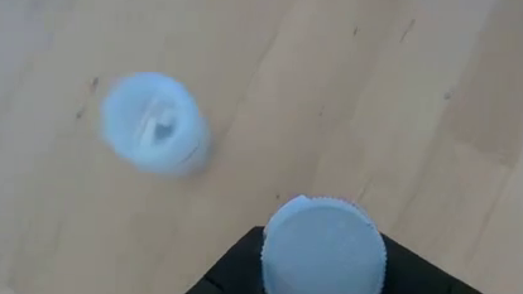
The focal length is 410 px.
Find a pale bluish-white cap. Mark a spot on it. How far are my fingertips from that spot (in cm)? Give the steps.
Where the fingertips would meet: pixel (317, 253), depth ≈ 11.0 cm
Pale bluish-white cap: pixel (322, 246), depth ≈ 8.5 cm
Ahead = object depth − fingertip depth = 8.5 − 11.0 = -2.5 cm
Right of the fingertips ≈ -0.1 cm
Down from the fingertips ≈ -0.6 cm
Straight-line distance = √(ahead² + right² + down²) = √((-2.5)² + (-0.1)² + (-0.6)²) = 2.6 cm
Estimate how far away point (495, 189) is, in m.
0.214
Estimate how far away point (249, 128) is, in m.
0.202
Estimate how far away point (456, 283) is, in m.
0.073
